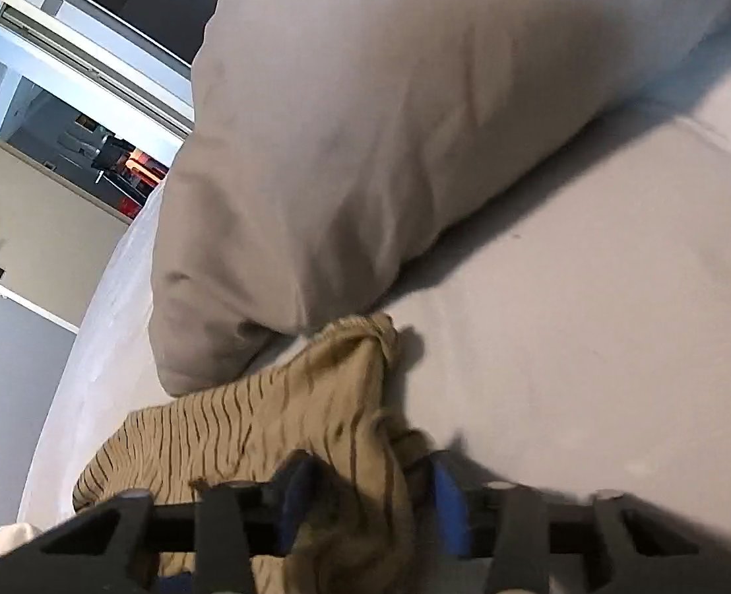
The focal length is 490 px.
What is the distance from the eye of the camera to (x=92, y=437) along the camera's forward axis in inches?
19.89

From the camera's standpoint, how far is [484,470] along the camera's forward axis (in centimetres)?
13.5

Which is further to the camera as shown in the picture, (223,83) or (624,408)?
(223,83)

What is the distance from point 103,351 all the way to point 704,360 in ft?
2.466

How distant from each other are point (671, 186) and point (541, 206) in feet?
0.164

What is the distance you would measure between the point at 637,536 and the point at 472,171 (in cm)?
12.4

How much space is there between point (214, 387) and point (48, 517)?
51.5 centimetres

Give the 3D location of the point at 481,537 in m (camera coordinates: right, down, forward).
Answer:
(0.022, 0.044, 0.082)

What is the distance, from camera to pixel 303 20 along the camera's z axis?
0.555 ft

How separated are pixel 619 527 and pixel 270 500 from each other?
0.219 ft

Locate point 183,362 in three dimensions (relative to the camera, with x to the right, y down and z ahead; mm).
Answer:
(-106, 36, 271)

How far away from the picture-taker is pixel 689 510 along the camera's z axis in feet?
0.283

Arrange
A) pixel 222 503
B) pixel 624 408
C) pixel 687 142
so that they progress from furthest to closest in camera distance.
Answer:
pixel 687 142 > pixel 624 408 > pixel 222 503

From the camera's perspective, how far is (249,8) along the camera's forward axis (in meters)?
0.205

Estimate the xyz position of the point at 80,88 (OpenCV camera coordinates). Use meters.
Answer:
(-1.949, -1.487, 2.793)

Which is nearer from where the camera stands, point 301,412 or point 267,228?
point 301,412

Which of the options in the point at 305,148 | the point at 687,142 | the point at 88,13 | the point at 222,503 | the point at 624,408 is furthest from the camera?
the point at 88,13

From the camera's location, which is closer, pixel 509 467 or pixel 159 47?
pixel 509 467

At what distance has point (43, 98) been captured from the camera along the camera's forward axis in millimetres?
3076

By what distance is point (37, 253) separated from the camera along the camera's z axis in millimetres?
1857

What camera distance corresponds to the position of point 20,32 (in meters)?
2.431

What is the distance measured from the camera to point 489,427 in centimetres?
14.1

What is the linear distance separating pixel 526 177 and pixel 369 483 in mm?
129
